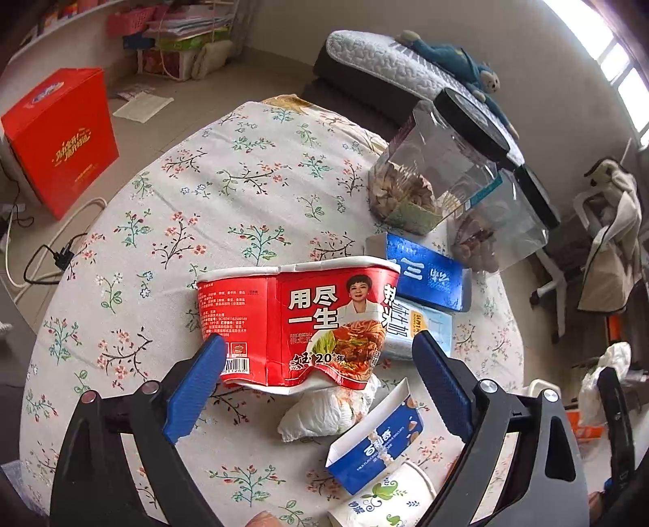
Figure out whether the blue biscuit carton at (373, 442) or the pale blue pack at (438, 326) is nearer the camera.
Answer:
The blue biscuit carton.
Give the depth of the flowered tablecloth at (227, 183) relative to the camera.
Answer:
0.241 meters.
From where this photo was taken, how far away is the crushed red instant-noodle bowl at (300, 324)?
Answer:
0.151 meters.
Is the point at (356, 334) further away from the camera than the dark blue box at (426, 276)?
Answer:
No.
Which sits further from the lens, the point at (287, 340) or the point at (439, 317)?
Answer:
The point at (439, 317).
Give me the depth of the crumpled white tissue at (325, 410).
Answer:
0.162 meters.
